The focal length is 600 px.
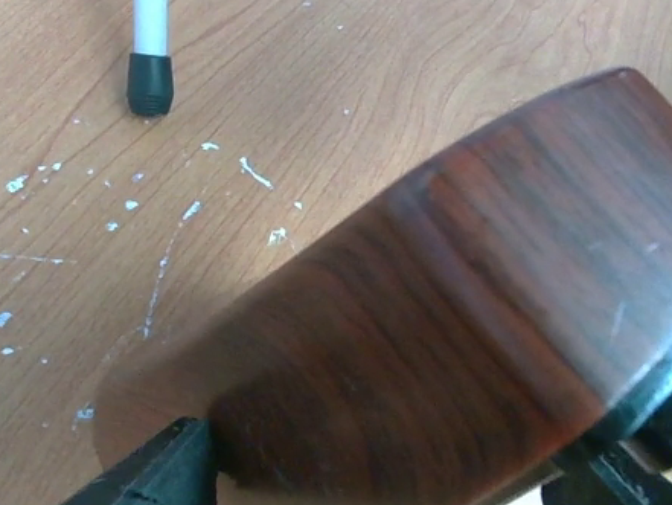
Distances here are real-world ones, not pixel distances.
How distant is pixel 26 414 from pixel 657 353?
20.6 centimetres

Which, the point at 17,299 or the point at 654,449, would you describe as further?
the point at 17,299

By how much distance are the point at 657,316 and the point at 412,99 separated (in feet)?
0.895

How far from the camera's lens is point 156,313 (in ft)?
0.773

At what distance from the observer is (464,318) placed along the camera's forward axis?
0.219ft

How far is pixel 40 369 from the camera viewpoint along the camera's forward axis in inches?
8.51

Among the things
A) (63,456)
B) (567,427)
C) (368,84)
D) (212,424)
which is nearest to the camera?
(567,427)

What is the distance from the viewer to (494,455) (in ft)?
0.228

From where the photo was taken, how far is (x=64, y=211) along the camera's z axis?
243mm

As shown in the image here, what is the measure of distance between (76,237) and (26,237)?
0.018 meters

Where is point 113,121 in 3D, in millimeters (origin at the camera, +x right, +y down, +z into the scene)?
(-98, -58, 267)

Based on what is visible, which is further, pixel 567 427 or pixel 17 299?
pixel 17 299

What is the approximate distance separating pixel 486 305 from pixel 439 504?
29 mm

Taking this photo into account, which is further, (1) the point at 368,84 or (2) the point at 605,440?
(1) the point at 368,84

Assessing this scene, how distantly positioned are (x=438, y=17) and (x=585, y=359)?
337 millimetres

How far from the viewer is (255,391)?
8.8 centimetres

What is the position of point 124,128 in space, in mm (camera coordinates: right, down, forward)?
(-93, -55, 266)

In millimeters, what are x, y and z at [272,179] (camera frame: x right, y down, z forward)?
(-29, -34, 277)

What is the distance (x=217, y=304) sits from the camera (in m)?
0.244

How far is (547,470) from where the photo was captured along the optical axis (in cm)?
7.0

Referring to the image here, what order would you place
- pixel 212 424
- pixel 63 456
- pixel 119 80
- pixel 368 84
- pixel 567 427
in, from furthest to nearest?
1. pixel 368 84
2. pixel 119 80
3. pixel 63 456
4. pixel 212 424
5. pixel 567 427

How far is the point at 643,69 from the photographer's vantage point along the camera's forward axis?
0.400m

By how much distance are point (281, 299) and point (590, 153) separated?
0.043 m
